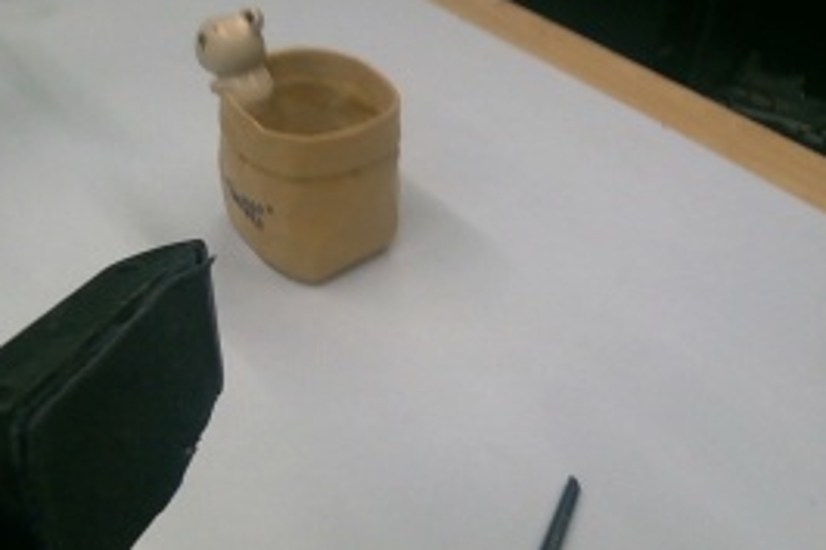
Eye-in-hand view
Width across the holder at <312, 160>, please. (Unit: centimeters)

Around 7.8 centimeters across.

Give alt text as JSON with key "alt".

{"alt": "Tan pot with a small animal figurine on its rim, on a white tabletop with a wooden edge"}

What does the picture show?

A tan, sack-shaped container with a small pale animal figurine on its rim stands on a white surface, with a dark gripper finger at the left and the tip of a thin dark object at the bottom.

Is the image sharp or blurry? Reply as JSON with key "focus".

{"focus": "blurry"}

